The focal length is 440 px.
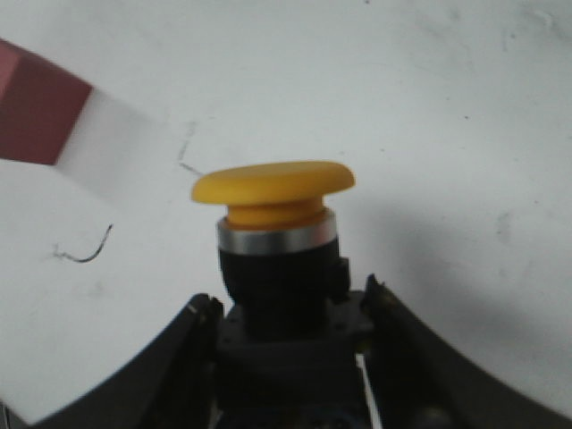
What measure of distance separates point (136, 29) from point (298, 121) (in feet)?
0.416

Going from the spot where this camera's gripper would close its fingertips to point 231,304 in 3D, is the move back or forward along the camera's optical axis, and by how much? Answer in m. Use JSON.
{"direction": "forward", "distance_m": 0.095}

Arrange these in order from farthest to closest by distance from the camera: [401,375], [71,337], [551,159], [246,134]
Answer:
1. [71,337]
2. [246,134]
3. [551,159]
4. [401,375]

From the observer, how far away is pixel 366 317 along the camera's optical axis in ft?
0.316

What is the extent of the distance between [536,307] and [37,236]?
1.009 feet

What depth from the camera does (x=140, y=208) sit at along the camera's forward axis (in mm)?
283

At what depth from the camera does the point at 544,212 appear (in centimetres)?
21.4

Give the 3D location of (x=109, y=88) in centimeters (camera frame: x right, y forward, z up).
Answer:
(-11.4, 29.0, 7.6)

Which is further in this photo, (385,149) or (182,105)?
(182,105)

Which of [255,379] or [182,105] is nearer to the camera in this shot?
[255,379]

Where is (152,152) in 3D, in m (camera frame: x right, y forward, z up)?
(-0.083, 0.281, 0.033)

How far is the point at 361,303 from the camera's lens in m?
0.103

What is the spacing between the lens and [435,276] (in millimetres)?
229

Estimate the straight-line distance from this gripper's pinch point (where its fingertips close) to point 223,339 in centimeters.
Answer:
2.7

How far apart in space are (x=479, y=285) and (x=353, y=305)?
147 mm

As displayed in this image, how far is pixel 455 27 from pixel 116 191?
222mm

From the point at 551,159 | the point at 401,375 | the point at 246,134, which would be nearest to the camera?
the point at 401,375

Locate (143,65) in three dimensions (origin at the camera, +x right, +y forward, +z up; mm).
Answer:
(-90, 284, 89)

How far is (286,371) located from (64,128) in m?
0.256

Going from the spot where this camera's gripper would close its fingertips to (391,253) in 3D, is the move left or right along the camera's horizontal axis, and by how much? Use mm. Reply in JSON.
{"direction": "right", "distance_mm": 55}

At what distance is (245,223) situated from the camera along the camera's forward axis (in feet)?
0.306

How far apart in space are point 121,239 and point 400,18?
0.700 feet

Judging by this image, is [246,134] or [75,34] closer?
[246,134]

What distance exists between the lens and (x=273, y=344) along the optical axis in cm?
9.1

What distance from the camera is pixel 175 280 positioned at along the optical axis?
27.5cm

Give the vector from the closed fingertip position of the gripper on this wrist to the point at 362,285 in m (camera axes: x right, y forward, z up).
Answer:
(0.040, 0.125, -0.013)

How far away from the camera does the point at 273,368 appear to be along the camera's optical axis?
0.091 meters
